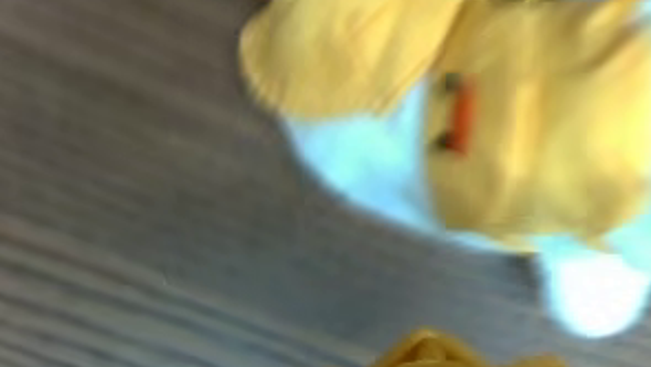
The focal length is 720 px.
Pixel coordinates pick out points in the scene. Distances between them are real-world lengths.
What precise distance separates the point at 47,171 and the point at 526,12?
0.121 meters

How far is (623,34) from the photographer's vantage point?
0.108m

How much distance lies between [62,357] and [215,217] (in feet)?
0.181

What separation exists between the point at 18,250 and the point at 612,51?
0.486 ft

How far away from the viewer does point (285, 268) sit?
184 millimetres

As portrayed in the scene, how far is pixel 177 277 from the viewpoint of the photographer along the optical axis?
18.7 centimetres

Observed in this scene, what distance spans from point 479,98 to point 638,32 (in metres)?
0.028

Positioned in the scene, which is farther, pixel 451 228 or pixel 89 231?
pixel 89 231

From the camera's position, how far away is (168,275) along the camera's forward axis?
0.187 meters

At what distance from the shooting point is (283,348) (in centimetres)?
18.8

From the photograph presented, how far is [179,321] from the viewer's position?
18.9 centimetres

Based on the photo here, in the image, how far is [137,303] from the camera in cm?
18.9

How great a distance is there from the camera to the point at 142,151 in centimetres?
18.1

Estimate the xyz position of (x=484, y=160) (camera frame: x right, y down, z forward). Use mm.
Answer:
(27, -4, 121)

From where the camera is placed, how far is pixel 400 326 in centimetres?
18.4

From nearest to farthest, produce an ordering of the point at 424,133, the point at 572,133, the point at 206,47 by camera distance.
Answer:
the point at 572,133 → the point at 424,133 → the point at 206,47

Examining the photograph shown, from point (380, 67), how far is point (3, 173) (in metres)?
0.102

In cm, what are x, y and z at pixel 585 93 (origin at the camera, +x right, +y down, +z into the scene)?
(4.1, -1.4, 10.9)

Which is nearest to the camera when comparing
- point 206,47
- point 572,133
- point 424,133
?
point 572,133

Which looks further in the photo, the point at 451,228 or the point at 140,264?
the point at 140,264

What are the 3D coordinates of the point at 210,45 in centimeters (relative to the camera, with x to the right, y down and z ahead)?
(-2.5, -3.1, 17.5)

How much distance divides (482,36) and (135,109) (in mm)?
91

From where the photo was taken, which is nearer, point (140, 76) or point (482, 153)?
point (482, 153)
